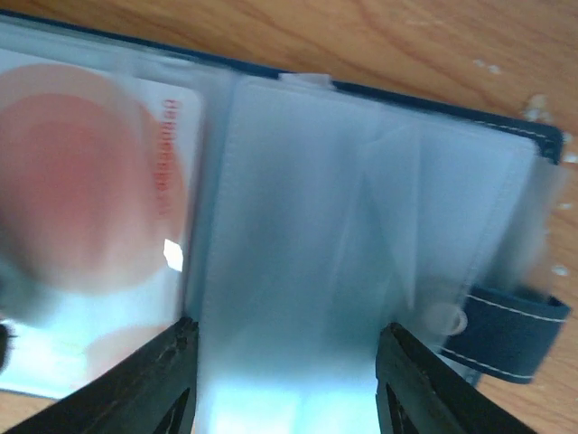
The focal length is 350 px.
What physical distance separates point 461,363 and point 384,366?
22 mm

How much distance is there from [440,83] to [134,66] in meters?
0.073

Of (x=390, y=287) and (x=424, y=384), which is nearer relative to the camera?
(x=424, y=384)

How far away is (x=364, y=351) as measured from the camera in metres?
0.093

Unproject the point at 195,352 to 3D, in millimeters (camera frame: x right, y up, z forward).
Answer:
(-23, -34, 88)

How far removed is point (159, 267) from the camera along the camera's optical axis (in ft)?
0.286

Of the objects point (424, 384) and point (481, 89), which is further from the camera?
point (481, 89)

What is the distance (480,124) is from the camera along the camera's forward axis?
0.085m

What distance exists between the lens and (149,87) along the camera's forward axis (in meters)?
0.077

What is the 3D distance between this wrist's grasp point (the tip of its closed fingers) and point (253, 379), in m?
0.017

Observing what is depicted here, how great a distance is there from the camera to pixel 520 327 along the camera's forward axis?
0.086 m

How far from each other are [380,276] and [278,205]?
0.100ft

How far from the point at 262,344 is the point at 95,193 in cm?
5.6

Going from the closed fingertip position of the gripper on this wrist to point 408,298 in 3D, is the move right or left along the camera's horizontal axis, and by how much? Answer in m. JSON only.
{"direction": "right", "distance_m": 0.028}

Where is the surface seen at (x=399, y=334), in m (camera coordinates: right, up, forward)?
(0.026, -0.028, 0.082)

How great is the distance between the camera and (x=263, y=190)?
83 mm

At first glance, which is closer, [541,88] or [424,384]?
[424,384]

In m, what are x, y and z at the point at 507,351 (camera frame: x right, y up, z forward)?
(0.055, -0.034, 0.088)

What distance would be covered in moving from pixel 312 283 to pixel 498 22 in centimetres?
7.9

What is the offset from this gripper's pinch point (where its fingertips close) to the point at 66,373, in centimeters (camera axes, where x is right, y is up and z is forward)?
(-6.4, -1.2, 0.2)

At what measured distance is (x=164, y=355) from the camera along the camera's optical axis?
70 mm

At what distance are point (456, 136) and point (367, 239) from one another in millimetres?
31

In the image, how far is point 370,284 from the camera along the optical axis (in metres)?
0.088

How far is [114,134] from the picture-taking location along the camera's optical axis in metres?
0.079

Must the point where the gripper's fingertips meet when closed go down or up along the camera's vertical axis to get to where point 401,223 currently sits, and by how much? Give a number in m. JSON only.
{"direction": "up", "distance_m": 0.031}
